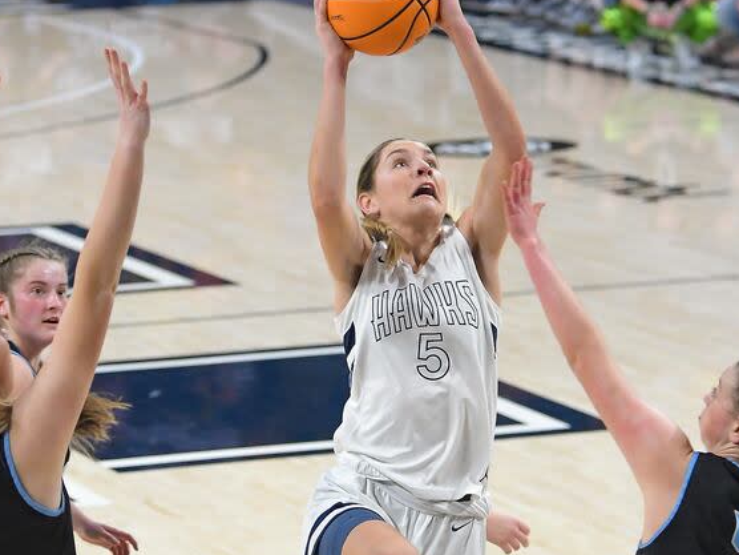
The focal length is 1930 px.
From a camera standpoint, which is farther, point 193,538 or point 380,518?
point 193,538

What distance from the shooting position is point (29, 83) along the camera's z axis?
15799 millimetres

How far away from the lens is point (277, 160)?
12.7 meters

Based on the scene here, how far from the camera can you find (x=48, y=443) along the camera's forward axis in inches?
143

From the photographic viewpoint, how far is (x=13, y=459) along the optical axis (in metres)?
3.64

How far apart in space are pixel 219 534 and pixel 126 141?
116 inches

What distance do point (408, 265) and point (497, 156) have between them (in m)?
0.35

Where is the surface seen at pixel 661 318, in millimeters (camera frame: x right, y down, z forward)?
(1347, 190, 8915)

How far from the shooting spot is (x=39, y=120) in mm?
14185

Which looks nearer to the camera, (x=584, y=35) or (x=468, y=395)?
(x=468, y=395)

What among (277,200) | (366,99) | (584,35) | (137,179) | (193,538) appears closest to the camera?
(137,179)

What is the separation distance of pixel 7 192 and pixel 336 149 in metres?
7.47

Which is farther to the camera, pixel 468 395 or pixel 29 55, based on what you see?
pixel 29 55

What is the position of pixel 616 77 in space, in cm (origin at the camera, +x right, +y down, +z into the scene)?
(202, -163, 1581)

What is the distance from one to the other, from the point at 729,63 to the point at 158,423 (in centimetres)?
978

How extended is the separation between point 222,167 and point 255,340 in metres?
3.98

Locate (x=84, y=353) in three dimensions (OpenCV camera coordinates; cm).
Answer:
(-54, 14, 364)

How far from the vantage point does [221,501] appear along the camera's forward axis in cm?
677

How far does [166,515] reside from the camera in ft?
21.8

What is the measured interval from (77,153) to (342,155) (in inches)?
337

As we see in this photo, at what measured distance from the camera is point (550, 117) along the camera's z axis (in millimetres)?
14017

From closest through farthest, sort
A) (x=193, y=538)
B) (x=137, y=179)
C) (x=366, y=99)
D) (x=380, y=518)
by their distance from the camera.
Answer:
1. (x=137, y=179)
2. (x=380, y=518)
3. (x=193, y=538)
4. (x=366, y=99)

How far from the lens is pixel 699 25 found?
50.7 feet
